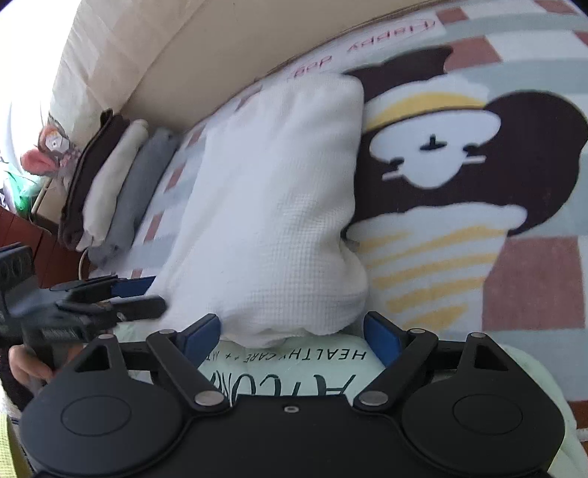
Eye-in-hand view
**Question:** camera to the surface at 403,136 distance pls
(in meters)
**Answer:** 0.204

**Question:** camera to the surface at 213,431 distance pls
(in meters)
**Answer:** 0.044

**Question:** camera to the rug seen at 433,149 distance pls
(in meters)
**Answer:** 0.178

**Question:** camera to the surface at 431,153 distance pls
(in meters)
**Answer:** 0.179

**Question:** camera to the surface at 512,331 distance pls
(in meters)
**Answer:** 0.098

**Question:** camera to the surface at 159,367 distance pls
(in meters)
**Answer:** 0.070

